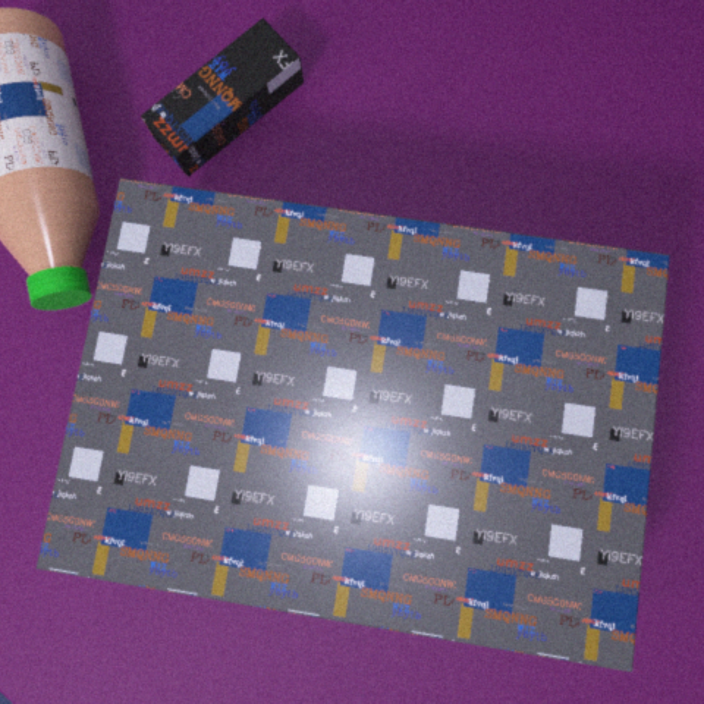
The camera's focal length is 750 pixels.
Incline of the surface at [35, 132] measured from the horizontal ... 26 degrees
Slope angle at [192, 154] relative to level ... 89 degrees
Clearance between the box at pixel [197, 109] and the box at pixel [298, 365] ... 0.035 m
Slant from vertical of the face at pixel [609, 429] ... 90 degrees
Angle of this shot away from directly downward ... 10 degrees
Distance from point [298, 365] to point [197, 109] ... 0.168 m
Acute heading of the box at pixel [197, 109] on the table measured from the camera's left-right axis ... 41 degrees
